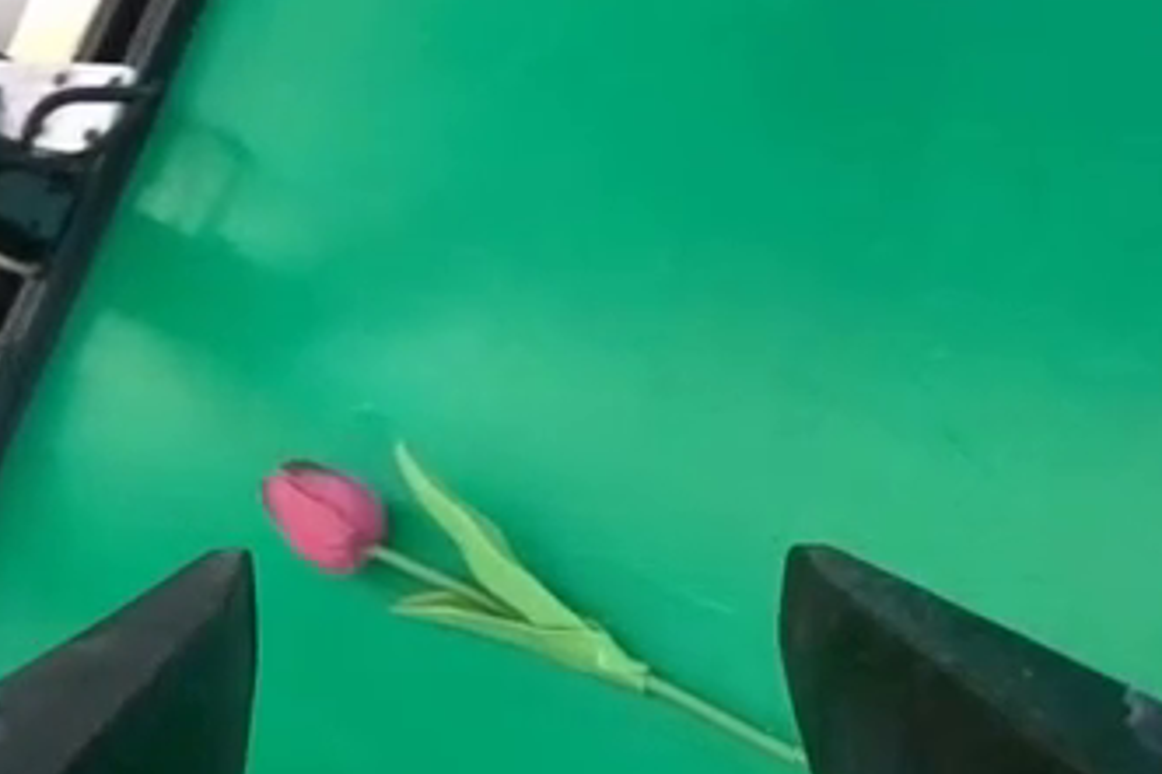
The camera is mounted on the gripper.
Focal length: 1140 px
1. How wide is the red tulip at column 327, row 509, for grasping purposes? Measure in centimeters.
Somewhere near 3.2 centimeters.
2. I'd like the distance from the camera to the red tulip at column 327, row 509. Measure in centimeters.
I'd say 39.4 centimeters.
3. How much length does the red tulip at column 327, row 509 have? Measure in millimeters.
It's 47 millimeters long.
